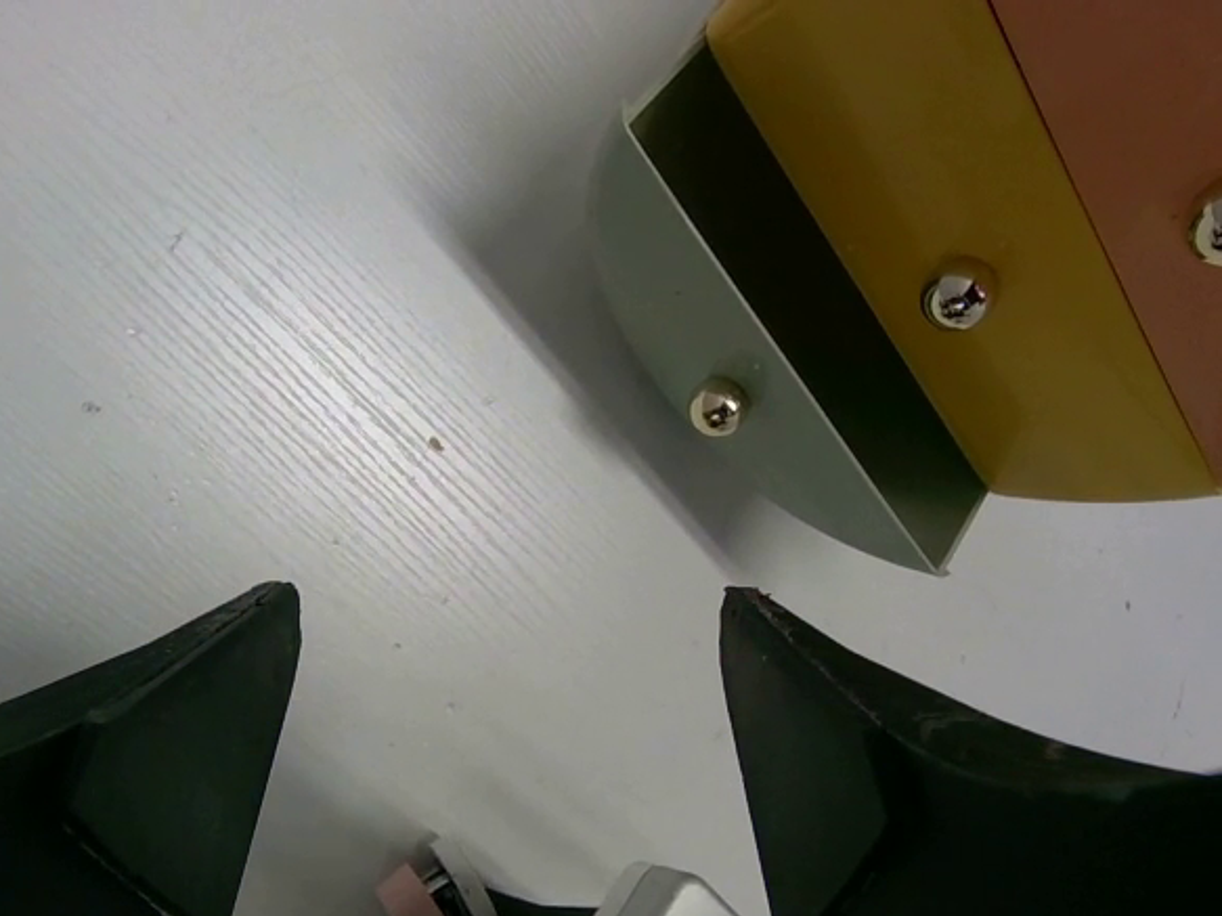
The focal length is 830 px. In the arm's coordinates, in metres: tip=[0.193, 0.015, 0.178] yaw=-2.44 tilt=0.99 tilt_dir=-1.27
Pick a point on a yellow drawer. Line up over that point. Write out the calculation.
Yellow drawer: pixel (929, 189)
Spot straight below the gripper: (281, 555)
Offset right in the image ≈ 0.158 m
Offset up in the image ≈ 0.114 m
Image right, in the arm's axes = (cos(yaw), sin(yaw)) = (cos(-2.44), sin(-2.44)) = (-0.764, -0.645)
Image up, in the arm's axes = (-sin(yaw), cos(yaw)) = (0.645, -0.764)
Move = offset right * image right + offset up * image up = 0.158 * (-0.764, -0.645) + 0.114 * (0.645, -0.764) = (-0.047, -0.189) m
Goal = tip + move = (0.193, 0.015) + (-0.047, -0.189) = (0.146, -0.174) m
Distance to move = sqrt((-0.047)^2 + (-0.189)^2) = 0.195 m
Lined up before the move (within 0.02 m)? 0.195 >= 0.02, so no
